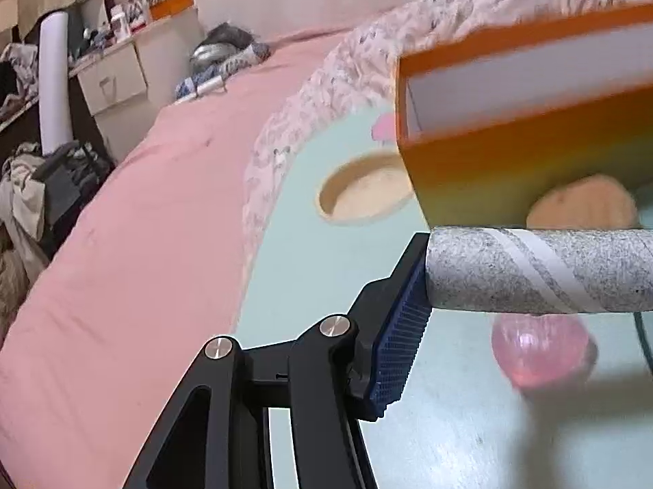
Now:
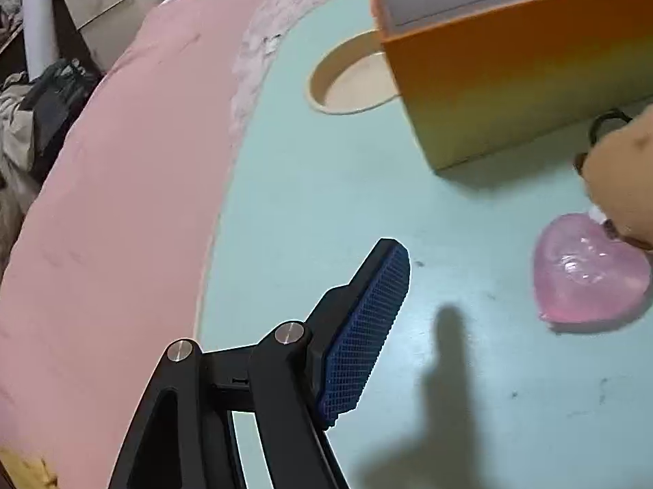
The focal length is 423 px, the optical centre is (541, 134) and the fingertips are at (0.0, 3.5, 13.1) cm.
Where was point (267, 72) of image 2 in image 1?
[281, 183]
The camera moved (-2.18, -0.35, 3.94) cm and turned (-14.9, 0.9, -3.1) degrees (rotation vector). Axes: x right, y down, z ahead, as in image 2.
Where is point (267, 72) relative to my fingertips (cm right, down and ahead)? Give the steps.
In image 1: (281, 183)
Lens distortion: too large to triangulate
Depth ≈ 24.4 cm
Right of the camera ≈ -18.9 cm
Down from the camera ≈ -4.3 cm
From the fingertips = (right, down, depth) - fingertips = (-18.9, -4.3, 24.4) - (0.0, 3.5, 13.1) = (-18.9, -7.8, 11.3) cm
Between the fingers? no
